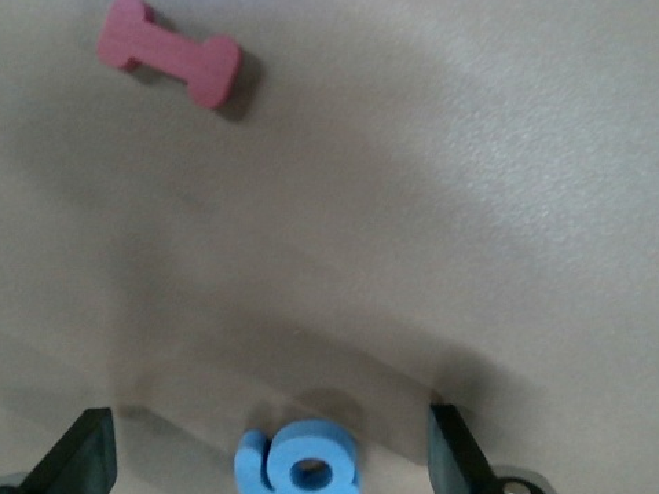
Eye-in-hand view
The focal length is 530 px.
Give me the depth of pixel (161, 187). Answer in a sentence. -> I'd say 134 millimeters.
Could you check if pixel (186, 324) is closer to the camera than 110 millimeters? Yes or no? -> no
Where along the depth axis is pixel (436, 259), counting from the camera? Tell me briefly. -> Close to 136 millimeters.
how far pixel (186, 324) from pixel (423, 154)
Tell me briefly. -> Best guess: 76 millimeters.
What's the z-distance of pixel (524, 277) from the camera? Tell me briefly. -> Roughly 137 millimeters.
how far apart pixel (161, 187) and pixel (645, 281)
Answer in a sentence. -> The distance is about 124 millimeters.
